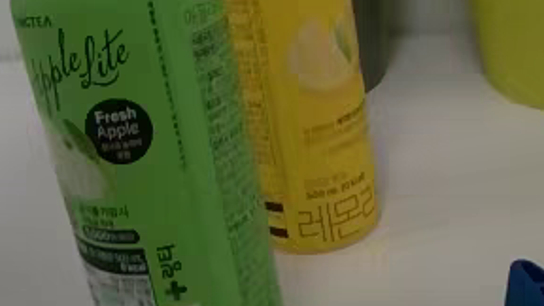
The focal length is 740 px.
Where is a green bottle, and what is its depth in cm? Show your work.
Pixel: (150, 133)
Edge pixels: (46, 133), (241, 94)
Size in pixels = √((241 − 46)² + (133 − 94)²) = 199 px
Real size ≈ 5.8 cm
Depth = focal length × real size ÷ size in pixels = 740 × 5.8 ÷ 199 = 21.6 cm
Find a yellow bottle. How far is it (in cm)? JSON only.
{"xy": [288, 55], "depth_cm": 30.6}
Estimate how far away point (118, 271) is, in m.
0.222
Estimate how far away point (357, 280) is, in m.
0.314
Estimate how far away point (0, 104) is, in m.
0.639
